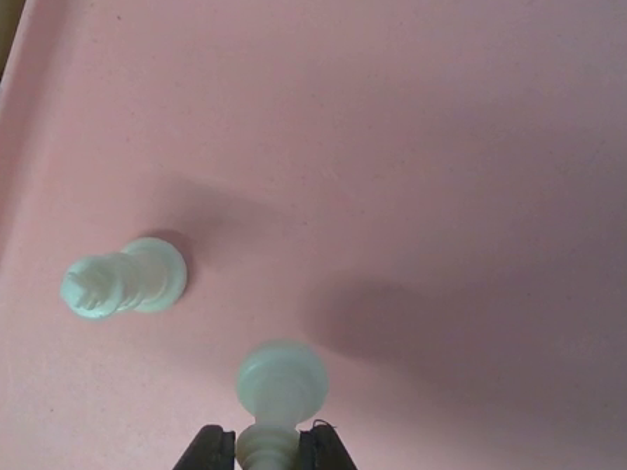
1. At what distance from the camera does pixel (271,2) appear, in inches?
around 5.6 inches
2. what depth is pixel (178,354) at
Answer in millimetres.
around 143 millimetres
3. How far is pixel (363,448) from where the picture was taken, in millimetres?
around 139 millimetres
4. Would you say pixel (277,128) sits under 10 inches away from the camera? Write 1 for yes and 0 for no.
1
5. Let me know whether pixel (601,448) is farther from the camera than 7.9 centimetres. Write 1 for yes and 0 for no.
1
